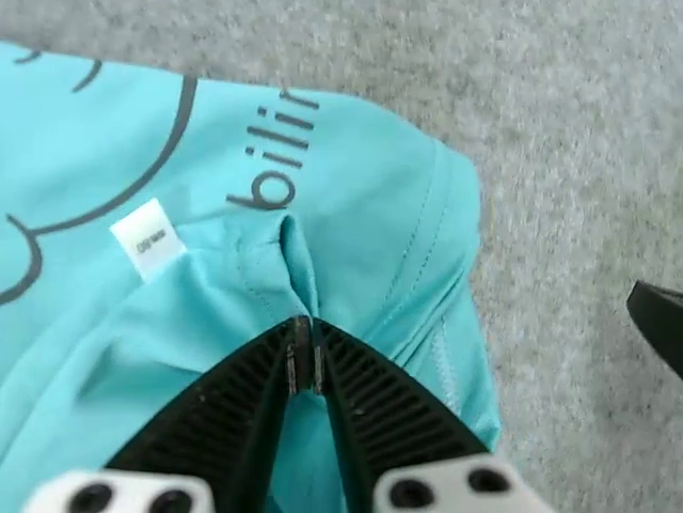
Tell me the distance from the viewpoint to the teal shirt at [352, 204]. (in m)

0.16 metres

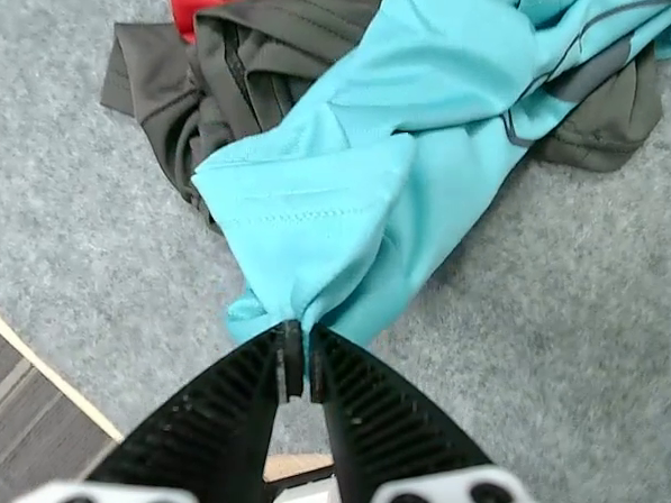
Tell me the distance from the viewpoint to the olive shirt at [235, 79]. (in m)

0.21 metres

